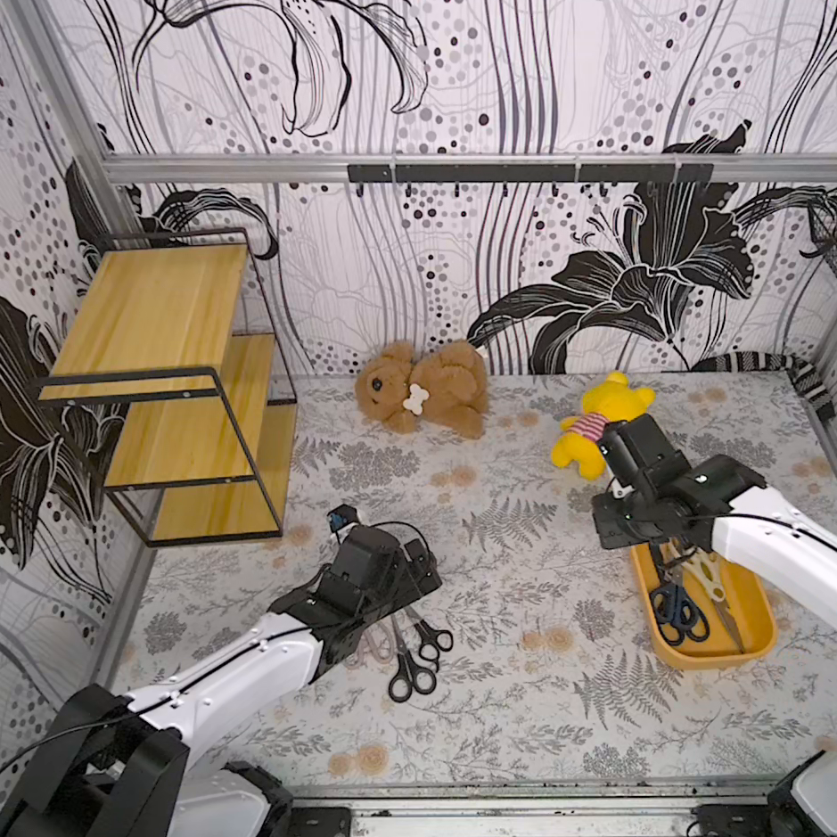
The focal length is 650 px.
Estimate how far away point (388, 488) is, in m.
1.081
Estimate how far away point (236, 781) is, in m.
0.647
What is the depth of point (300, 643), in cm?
58.8
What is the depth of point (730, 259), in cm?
108.3
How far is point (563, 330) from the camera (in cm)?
119.8
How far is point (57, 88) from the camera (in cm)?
82.7
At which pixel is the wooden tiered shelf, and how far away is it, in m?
(182, 334), 0.808 m
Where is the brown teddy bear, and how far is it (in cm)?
(447, 391), 108.0 cm
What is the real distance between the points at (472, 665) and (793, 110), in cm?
88.4
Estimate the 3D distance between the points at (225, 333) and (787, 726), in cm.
87.1
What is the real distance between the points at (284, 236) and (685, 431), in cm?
75.2
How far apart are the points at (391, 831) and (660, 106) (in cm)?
99.3
